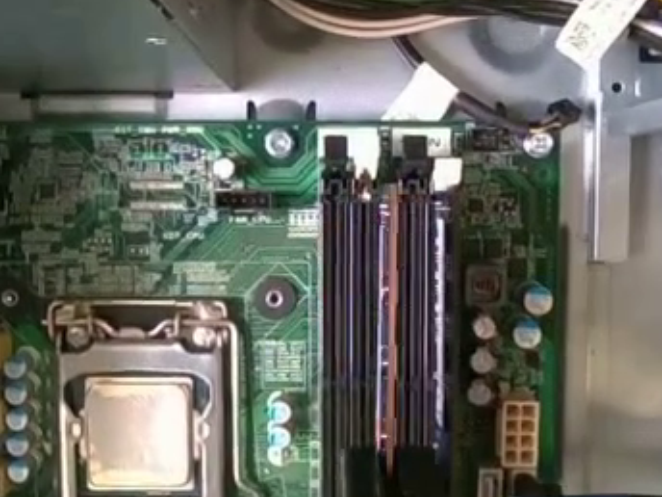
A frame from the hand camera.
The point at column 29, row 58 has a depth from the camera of 16.3 centimetres.
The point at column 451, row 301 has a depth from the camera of 19.8 centimetres.
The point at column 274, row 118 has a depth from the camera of 22.0 centimetres.
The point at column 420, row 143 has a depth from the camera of 19.5 centimetres.
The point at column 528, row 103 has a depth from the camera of 22.1 centimetres.
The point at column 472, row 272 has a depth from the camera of 20.8 centimetres.
